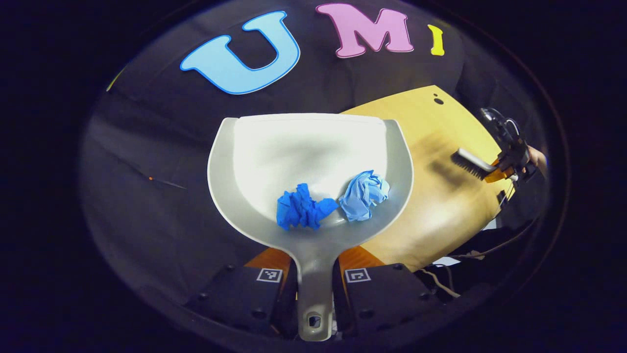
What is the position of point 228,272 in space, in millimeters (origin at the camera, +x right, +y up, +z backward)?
(-48, -59, -64)

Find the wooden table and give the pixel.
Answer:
(441, 211)

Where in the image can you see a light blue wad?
(363, 195)

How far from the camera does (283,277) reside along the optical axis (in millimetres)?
71

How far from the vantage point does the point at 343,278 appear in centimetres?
6.8

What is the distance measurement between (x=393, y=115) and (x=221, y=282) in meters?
0.581

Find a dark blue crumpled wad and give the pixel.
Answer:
[301,211]

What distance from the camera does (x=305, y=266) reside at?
0.301 feet

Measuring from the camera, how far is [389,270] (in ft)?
0.218

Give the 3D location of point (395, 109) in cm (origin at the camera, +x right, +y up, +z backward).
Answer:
(28.5, 27.7, -43.8)

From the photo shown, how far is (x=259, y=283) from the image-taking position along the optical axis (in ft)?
0.195

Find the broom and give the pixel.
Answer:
(469,164)

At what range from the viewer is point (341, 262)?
0.298 ft

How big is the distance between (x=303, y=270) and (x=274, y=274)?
1.05 inches

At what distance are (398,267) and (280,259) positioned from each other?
0.079m

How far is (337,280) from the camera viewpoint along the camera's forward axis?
7.5 centimetres

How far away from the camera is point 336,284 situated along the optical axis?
0.073 m

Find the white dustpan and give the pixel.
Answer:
[303, 147]

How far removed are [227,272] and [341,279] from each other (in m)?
0.064
